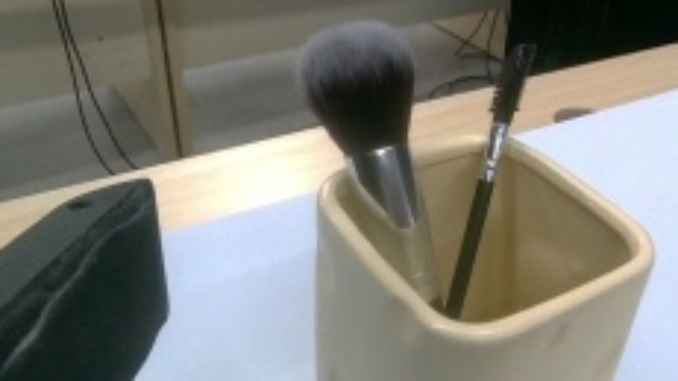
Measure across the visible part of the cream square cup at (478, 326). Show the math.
Physical size ≈ 9.5 cm
Edges: (318, 326), (629, 326)
Apparent size = 629 - 318 = 311 px
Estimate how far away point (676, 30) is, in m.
1.303
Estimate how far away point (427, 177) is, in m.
0.221
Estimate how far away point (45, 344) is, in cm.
6.5
